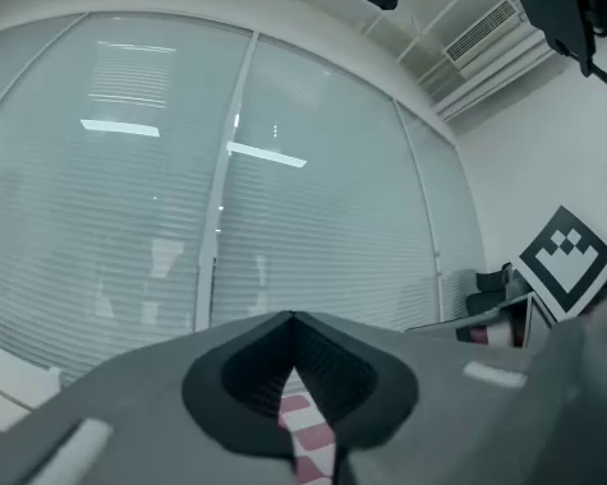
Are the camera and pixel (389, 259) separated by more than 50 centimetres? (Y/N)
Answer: Y
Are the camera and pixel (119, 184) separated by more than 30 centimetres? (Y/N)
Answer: Y
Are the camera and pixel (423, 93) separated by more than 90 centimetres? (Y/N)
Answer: Y
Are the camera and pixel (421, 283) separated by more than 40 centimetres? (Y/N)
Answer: Y
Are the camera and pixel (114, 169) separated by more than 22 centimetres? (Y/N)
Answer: Y
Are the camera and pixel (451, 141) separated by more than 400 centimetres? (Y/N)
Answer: N
